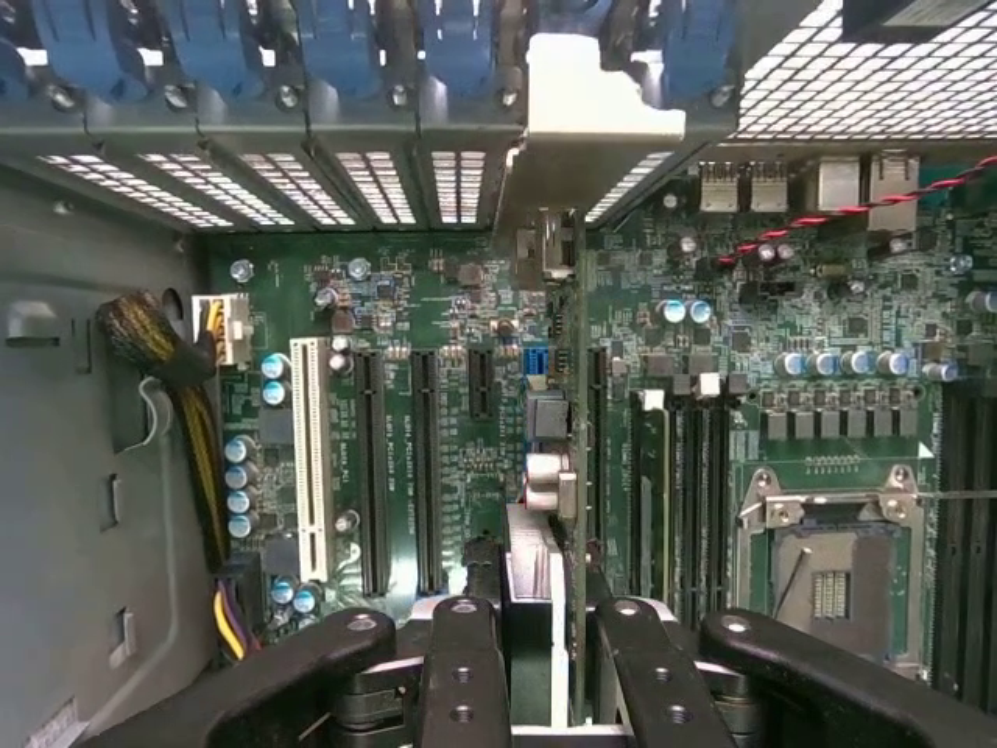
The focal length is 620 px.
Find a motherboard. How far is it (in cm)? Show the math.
Pixel: (764, 396)
Edges: (220, 397), (943, 434)
Span in the image = √((943 - 220)² + (434 - 397)²) = 724 px
Real span ≈ 27.9 cm
Distance from the camera = focal length × real span / span in the image = 620 × 27.9 / 724 = 23.9 cm
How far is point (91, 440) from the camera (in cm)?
15.9
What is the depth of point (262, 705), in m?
0.081
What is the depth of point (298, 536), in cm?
22.6
